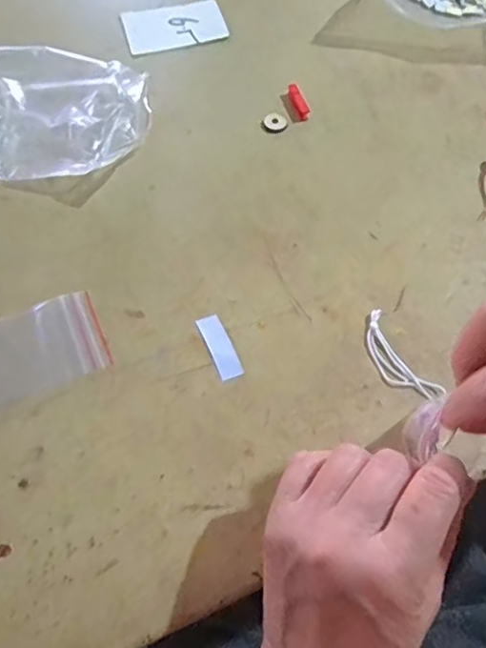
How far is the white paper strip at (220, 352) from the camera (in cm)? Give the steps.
Edges: (205, 317), (233, 379)
True size ≈ 4.5 cm
Size in pixels = sqrt((233 - 205)^2 + (379 - 317)^2) = 68 px
Focal length ≈ 560 px
Depth = focal length * true size / size in pixels = 560 * 4.5 / 68 = 37.1 cm
